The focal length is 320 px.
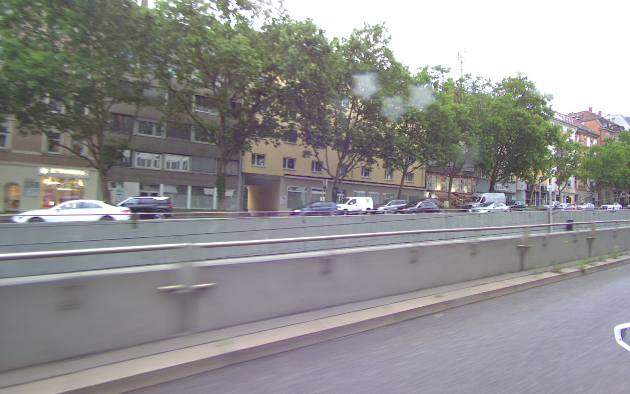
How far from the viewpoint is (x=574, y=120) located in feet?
249

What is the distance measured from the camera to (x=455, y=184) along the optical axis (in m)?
52.5

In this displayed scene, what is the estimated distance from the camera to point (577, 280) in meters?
6.17

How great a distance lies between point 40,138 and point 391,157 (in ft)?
109

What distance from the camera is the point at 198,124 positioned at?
1108 inches

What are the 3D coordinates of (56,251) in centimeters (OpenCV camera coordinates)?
(-787, 152, 975)

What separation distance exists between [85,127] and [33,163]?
6.02m

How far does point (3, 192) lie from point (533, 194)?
78375mm

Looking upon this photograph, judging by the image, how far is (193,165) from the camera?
108 ft

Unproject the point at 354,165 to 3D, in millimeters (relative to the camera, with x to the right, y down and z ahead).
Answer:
(4858, -4237, 42596)

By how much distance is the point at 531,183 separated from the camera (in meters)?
54.1

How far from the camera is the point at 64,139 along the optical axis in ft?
91.2

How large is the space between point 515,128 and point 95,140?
158 feet

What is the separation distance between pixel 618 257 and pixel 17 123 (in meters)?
32.4

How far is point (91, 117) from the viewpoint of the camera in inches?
993

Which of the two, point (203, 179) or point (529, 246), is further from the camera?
point (203, 179)

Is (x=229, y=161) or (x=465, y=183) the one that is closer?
(x=229, y=161)

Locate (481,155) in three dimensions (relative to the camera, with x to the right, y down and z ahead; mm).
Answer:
(20518, -5331, 40514)

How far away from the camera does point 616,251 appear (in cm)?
862

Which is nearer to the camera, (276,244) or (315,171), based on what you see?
(276,244)

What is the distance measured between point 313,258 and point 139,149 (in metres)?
24.1

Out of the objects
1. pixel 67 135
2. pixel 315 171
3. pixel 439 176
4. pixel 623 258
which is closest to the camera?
pixel 623 258

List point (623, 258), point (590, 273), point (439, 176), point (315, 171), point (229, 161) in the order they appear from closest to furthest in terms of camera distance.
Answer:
point (590, 273), point (623, 258), point (229, 161), point (315, 171), point (439, 176)
